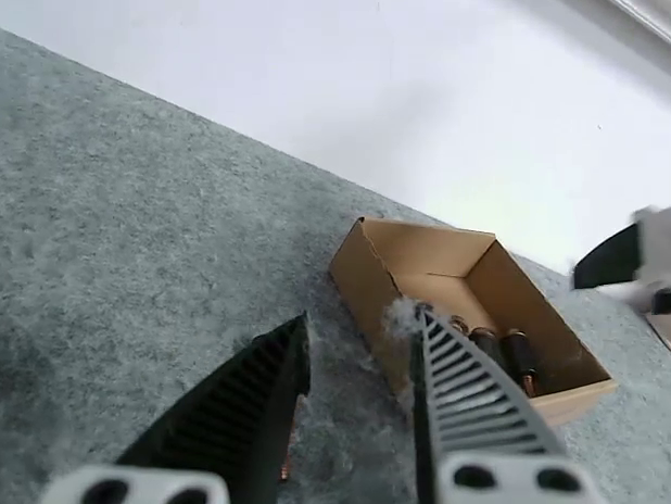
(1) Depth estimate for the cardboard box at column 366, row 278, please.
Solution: Depth: 32.2 cm.
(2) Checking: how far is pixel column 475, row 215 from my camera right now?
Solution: 51.3 cm, roughly.
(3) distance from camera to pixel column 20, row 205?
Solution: I'd estimate 27.1 cm.
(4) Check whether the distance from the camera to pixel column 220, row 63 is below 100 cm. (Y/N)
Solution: Y
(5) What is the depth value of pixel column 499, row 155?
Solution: The depth is 47.1 cm.
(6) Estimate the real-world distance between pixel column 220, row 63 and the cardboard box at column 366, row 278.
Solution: The distance is about 23.2 cm.
